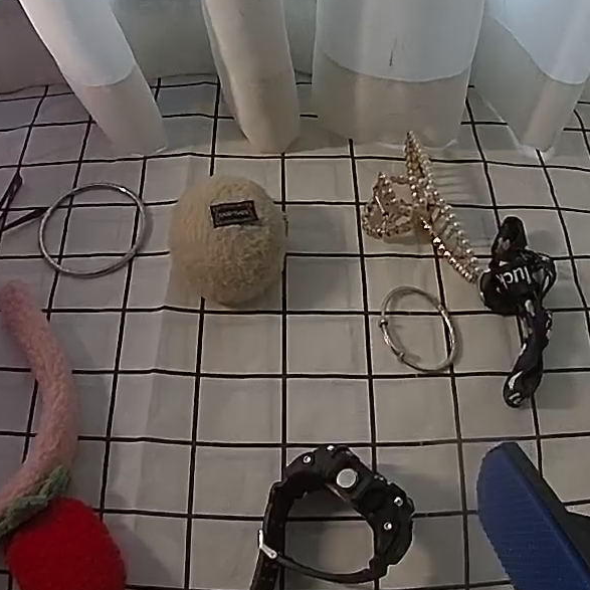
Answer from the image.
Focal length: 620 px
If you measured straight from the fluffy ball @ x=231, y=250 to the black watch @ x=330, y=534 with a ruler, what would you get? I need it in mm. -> 157 mm.
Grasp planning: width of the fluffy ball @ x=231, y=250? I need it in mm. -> 65 mm.
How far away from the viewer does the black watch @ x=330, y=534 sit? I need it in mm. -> 292 mm.
